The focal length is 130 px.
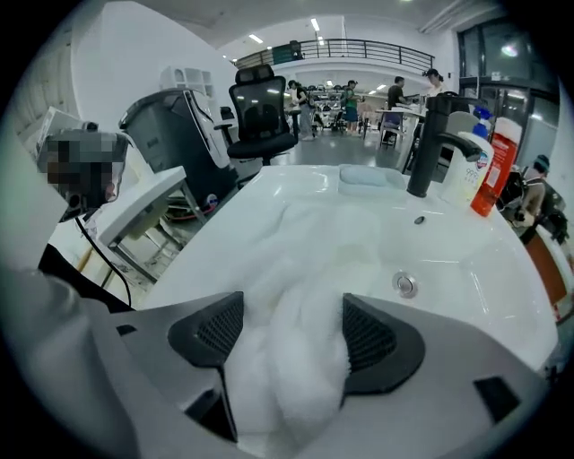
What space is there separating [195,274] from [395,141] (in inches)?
151.29

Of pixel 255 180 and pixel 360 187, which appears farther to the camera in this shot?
pixel 255 180

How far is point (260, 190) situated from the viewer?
26.1 centimetres

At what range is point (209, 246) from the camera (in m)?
0.17

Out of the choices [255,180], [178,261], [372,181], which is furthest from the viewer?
[255,180]

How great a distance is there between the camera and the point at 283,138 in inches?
35.75

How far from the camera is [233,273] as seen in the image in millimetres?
135

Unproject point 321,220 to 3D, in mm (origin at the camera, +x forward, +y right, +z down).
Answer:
(145, 36, -8)

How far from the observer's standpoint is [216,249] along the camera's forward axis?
6.36 inches

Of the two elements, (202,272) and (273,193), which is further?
(273,193)

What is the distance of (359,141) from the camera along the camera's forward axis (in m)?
2.72

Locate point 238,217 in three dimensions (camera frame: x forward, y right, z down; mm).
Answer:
(206, -80, -17)

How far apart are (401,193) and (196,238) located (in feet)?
1.14

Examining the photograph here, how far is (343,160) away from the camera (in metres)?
1.91

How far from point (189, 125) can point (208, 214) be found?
748 mm

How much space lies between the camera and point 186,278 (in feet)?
0.43

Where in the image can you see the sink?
[465,268]

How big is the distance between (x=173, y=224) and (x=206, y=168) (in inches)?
25.00
